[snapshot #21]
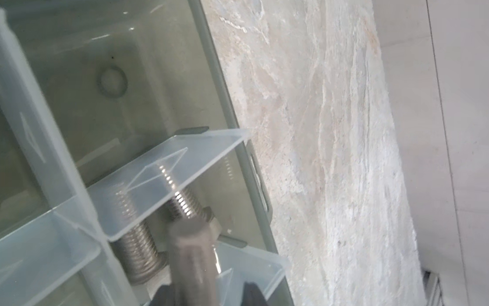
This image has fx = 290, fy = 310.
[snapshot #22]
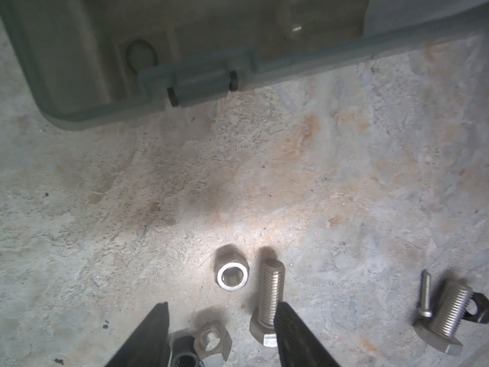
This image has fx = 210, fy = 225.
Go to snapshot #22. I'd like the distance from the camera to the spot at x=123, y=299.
About 5.2 in
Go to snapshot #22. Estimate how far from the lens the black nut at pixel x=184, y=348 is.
About 5.5 in
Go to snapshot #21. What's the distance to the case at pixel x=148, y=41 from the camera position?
About 5.8 in
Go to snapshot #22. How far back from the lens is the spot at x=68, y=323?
About 5.0 in
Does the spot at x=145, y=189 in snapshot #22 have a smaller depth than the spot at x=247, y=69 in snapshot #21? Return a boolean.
True
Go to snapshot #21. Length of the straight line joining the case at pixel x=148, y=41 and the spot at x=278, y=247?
About 6.8 in
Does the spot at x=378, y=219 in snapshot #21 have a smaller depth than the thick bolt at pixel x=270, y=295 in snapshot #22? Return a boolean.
False
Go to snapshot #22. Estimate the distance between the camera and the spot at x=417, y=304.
About 7.2 in
